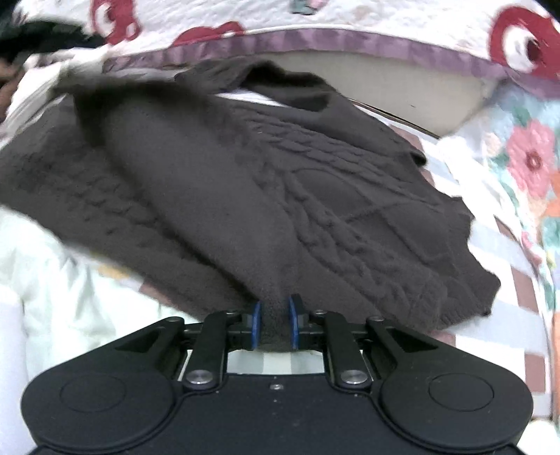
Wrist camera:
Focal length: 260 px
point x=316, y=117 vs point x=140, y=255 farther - point x=316, y=117
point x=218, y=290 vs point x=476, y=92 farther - point x=476, y=92
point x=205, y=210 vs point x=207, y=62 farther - point x=207, y=62
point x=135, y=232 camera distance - 178 millimetres
